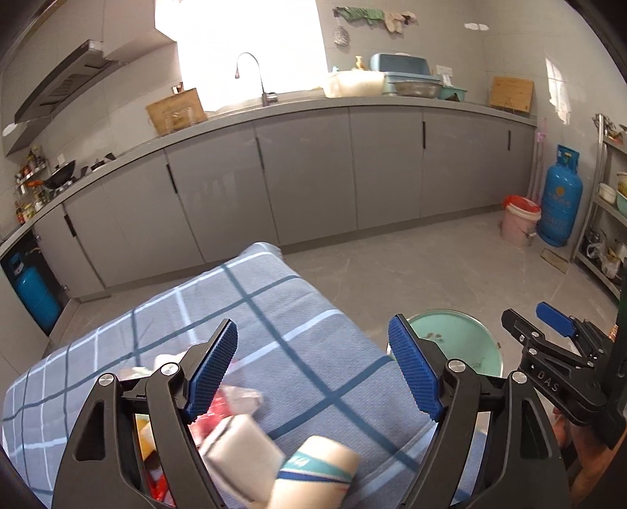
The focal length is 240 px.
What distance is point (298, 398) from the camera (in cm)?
23.0

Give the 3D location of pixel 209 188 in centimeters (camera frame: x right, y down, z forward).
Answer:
(-46.9, -31.5, 102.2)

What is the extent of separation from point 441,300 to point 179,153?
1.32 m

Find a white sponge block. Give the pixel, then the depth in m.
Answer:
(243, 458), 0.113 m

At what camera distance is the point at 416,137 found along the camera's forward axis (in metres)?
1.04

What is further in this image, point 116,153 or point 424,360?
point 116,153

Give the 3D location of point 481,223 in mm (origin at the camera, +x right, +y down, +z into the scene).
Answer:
(1152, -225, 1333)

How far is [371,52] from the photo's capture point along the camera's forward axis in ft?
3.84

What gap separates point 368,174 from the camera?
3.689 feet

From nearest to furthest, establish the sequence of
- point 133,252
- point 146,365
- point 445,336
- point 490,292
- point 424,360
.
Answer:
point 424,360 → point 146,365 → point 445,336 → point 490,292 → point 133,252

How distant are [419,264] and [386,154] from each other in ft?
1.88

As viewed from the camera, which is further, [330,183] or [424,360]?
[330,183]

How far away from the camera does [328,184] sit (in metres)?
1.12

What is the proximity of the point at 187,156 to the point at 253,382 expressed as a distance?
101.4 cm

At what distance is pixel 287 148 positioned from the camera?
3.257 feet

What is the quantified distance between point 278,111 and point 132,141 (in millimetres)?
1176

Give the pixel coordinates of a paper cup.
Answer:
(314,478)

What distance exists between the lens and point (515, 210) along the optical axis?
962 mm

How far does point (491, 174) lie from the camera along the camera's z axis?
1.23m

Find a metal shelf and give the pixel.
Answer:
(611,219)

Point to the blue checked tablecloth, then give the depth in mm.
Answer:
[274,313], 338 mm
